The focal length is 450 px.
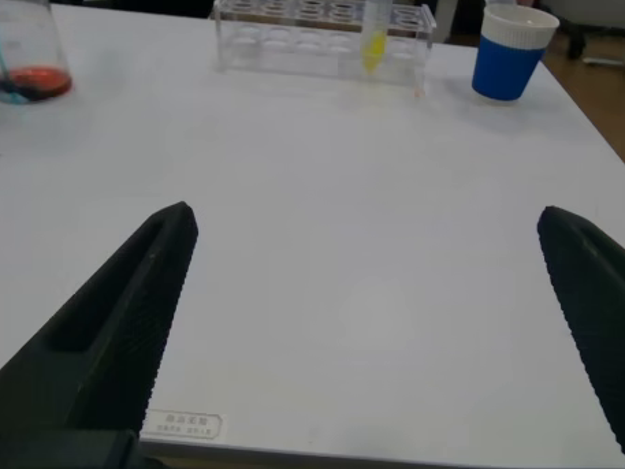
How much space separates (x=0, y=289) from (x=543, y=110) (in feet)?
1.763

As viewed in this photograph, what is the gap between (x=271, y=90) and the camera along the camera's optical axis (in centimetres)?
49.2

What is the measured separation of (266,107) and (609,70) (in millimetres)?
2989

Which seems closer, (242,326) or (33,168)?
(242,326)

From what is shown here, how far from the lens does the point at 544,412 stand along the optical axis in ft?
0.769

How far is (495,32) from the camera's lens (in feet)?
1.481

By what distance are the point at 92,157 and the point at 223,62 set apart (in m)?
0.210

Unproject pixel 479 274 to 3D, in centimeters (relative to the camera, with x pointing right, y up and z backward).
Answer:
(11.8, -2.8, -30.7)

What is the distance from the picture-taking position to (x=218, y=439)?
216 mm

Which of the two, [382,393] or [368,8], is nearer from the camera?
[382,393]

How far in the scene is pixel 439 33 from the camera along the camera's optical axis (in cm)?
168.9

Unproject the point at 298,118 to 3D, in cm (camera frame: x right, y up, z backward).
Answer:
(-1.3, 11.7, -45.0)

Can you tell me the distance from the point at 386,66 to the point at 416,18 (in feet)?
0.208

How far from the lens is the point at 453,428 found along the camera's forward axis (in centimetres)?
22.6

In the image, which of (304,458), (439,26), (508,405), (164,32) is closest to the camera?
(304,458)

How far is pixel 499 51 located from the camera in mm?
461

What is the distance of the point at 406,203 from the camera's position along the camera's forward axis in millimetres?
361

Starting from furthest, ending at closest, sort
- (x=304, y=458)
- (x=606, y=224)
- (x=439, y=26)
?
(x=439, y=26) → (x=606, y=224) → (x=304, y=458)

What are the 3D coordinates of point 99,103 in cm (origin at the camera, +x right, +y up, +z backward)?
(-21.0, 12.9, -44.7)

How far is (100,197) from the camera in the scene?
1.130ft

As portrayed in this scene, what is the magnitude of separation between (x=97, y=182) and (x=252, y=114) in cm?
16.4

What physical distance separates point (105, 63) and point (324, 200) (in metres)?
0.336

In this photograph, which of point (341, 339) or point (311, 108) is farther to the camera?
point (311, 108)
